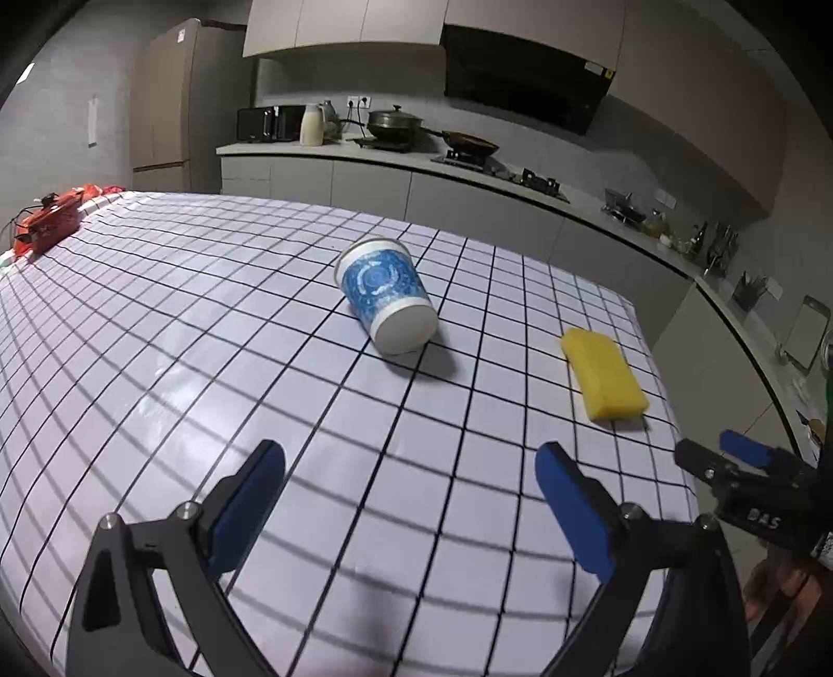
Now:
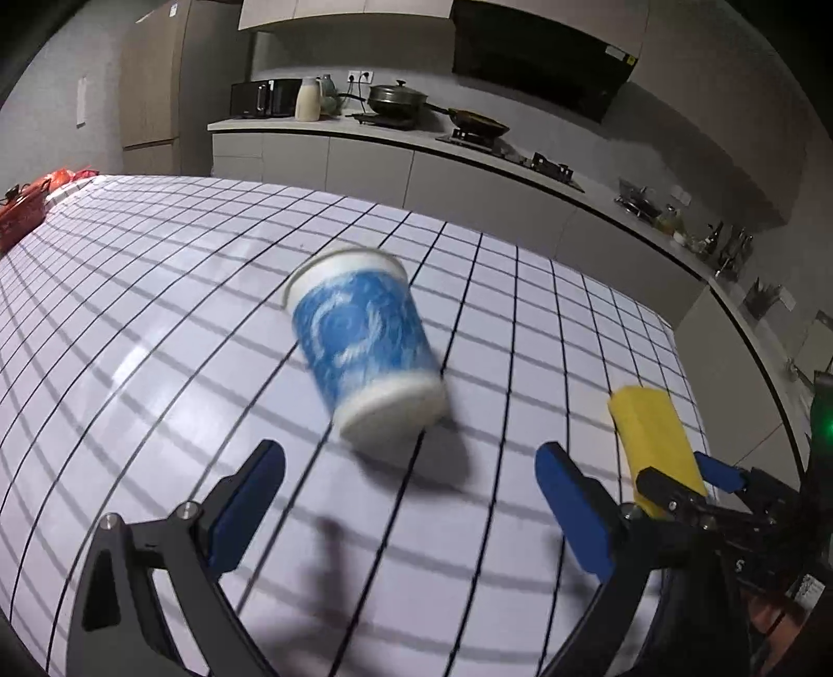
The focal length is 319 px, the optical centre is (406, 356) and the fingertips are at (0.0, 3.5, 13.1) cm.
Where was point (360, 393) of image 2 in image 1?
[387, 307]
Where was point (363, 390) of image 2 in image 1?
[389, 305]
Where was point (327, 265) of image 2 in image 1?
[362, 248]
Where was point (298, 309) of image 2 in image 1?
[346, 273]
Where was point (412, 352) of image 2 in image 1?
[415, 288]
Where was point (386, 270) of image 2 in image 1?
[398, 250]
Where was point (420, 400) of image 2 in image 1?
[421, 315]
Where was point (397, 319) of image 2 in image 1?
[407, 273]
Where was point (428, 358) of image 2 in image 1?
[426, 292]
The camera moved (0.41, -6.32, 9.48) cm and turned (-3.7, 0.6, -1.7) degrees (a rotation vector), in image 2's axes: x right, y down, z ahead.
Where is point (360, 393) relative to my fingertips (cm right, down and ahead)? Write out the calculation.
Match in image 1: (387, 307)
Lens distortion: small
Without the rotation = (387, 307) rotated by (3.7, -0.6, 1.7) degrees = (385, 285)
Parallax in y = 285 - 393 = -108 px
Pixels from centre = 285 - 356 = -71 px
Depth = (focal length × move down - pixels from centre × move ahead) / parallax = (319 × (-6.32) - (-71) × 9.48) / (-108) = (-2016.08 - (-673.08)) / (-108) = -1343 / (-108) = 12.4 cm
Right of the camera = (x - centre x) × depth / focal length = (360 - 406) × 12.4 / 319 = -1.8 cm
Down from the camera = (y - centre y) × depth / focal length = (393 - 356) × 12.4 / 319 = 1.4 cm
Offset = (right, down, depth) - fingertips = (-1.8, 1.4, 12.4) - (0.0, 3.5, 13.1) = (-1.8, -2.1, -0.7) cm
Between the fingers? no
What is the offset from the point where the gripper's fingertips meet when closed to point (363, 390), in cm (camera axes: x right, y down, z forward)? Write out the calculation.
Match in image 1: (389, 305)
Lens distortion: small
Without the rotation = (389, 305) rotated by (3.7, -0.6, 1.7) degrees = (387, 283)
Parallax in y = 283 - 390 = -107 px
Pixels from centre = 283 - 356 = -73 px
Depth = (focal length × move down - pixels from centre × move ahead) / parallax = (319 × (-6.32) - (-73) × 9.48) / (-107) = (-2016.08 - (-692.04)) / (-107) = -1324.04 / (-107) = 12.4 cm
Right of the camera = (x - centre x) × depth / focal length = (363 - 406) × 12.4 / 319 = -1.7 cm
Down from the camera = (y - centre y) × depth / focal length = (390 - 356) × 12.4 / 319 = 1.3 cm
Offset = (right, down, depth) - fingertips = (-1.7, 1.3, 12.4) - (0.0, 3.5, 13.1) = (-1.7, -2.2, -0.7) cm
Between the fingers? no
